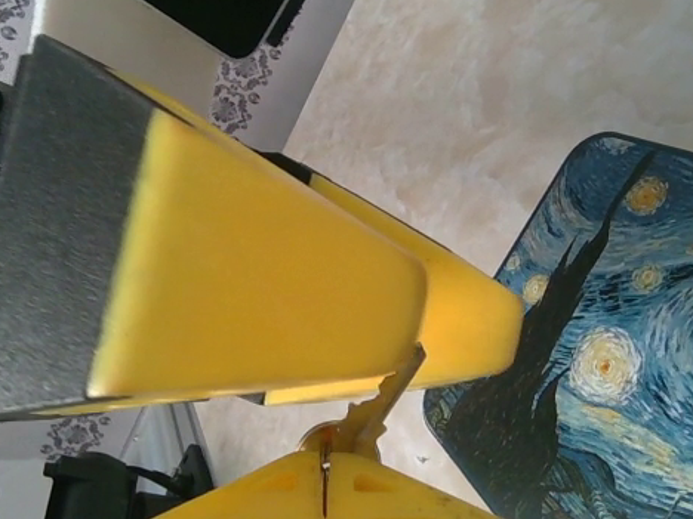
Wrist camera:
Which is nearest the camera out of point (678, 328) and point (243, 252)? point (243, 252)
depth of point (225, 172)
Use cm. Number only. 6.7
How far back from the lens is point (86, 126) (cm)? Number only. 7.0
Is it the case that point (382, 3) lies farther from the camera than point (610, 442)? yes
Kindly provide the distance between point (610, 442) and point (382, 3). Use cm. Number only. 53.5
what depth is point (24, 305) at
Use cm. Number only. 7.2
